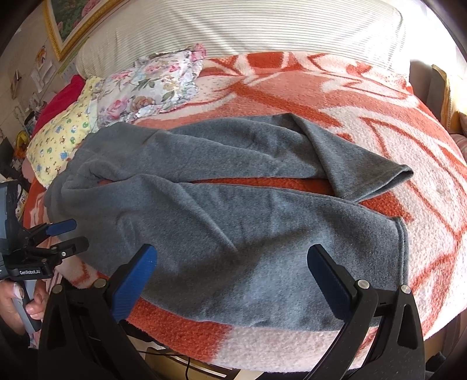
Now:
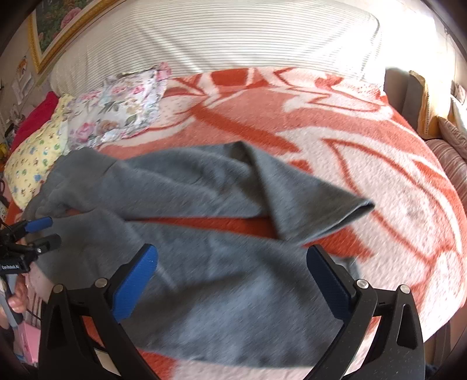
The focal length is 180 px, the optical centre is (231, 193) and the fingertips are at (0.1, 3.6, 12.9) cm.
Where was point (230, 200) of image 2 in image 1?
[287, 162]
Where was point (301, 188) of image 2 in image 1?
[350, 155]
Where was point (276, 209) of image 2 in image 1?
[332, 169]
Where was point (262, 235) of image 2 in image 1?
[321, 193]
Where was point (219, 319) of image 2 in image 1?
[285, 275]
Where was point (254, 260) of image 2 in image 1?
[316, 215]
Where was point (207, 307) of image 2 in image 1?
[273, 263]
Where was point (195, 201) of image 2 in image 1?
[252, 162]
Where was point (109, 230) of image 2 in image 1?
[153, 194]
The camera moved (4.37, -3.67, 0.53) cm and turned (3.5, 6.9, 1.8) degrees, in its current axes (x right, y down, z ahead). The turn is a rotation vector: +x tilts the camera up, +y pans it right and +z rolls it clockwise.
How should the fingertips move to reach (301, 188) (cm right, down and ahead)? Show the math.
In image 1: (350, 155)
Lens distortion: too large to triangulate
Depth ≈ 21.3 cm
Right of the camera ≈ 8.7 cm
Down from the camera ≈ -0.6 cm
From the fingertips = (right, down, depth) − fingertips = (8.7, -0.6, 21.3) − (0.1, 3.6, 12.9) = (8.6, -4.2, 8.4) cm
If I closed now, would that point be between the fingertips? no
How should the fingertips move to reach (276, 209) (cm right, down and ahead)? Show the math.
In image 1: (332, 169)
Lens distortion: too large to triangulate
Depth ≈ 19.6 cm
Right of the camera = (x − centre x) × depth ÷ focal length = (276 − 231) × 19.6 ÷ 180 = 4.9 cm
Down from the camera = (y − centre y) × depth ÷ focal length = (209 − 193) × 19.6 ÷ 180 = 1.7 cm
From the fingertips = (right, down, depth) − fingertips = (4.9, 1.7, 19.6) − (0.1, 3.6, 12.9) = (4.8, -1.9, 6.7) cm
If I closed now, would that point be between the fingertips? no
